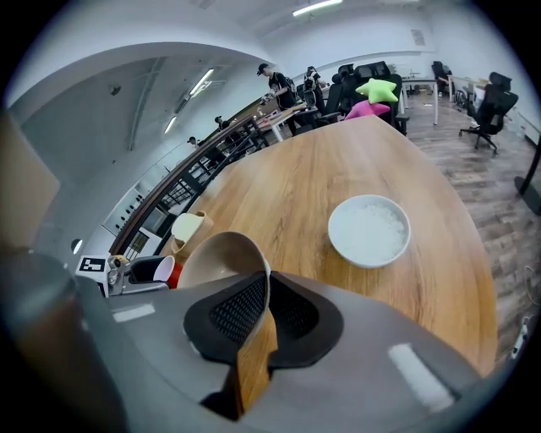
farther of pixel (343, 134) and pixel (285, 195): pixel (343, 134)
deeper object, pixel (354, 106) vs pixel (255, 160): pixel (354, 106)
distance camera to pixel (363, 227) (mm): 152
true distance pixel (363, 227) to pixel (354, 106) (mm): 1303
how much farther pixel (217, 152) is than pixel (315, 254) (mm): 2165
